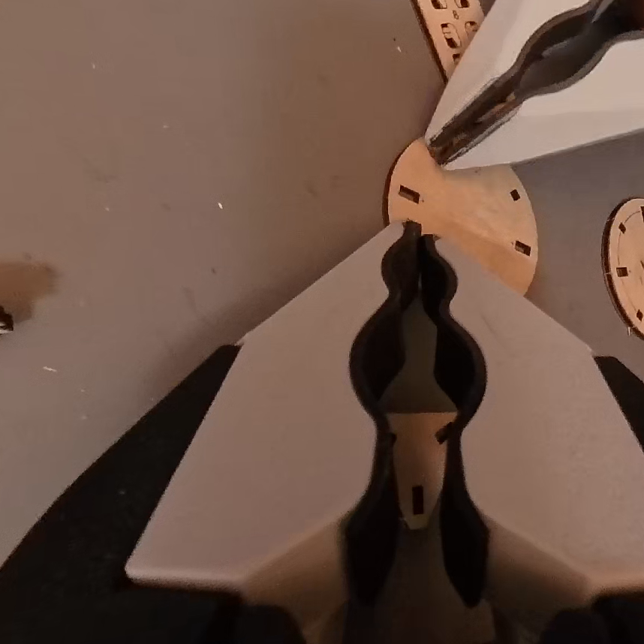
The spot at (224, 413) and the spot at (419, 19): which is further from the camera?

the spot at (419, 19)

Please tell me the depth of the spot at (423, 499) as seen from the camera.

14.2 centimeters

If I'm looking through this camera, how far away is the narrow perforated plywood strip at (439, 7)?

16.7 centimeters

